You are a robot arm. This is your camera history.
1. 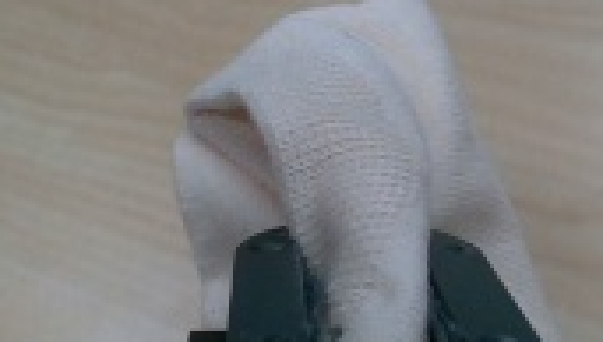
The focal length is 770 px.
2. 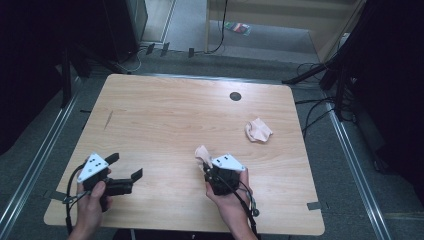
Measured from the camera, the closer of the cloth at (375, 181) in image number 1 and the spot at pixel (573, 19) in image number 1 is the cloth at (375, 181) in image number 1.
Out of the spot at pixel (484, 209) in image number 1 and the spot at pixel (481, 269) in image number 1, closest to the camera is the spot at pixel (481, 269) in image number 1.
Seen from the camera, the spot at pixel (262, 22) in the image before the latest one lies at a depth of 11 inches.
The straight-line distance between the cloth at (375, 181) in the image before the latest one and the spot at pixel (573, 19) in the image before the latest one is 7 inches.
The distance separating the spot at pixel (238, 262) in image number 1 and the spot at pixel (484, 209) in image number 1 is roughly 2 inches.
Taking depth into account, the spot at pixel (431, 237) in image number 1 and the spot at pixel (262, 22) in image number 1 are 7 inches apart.
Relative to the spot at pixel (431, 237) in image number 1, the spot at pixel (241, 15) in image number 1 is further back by 7 inches.
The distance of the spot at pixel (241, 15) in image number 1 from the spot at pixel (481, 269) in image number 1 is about 8 inches.
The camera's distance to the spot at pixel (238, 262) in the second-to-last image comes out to 4 inches.
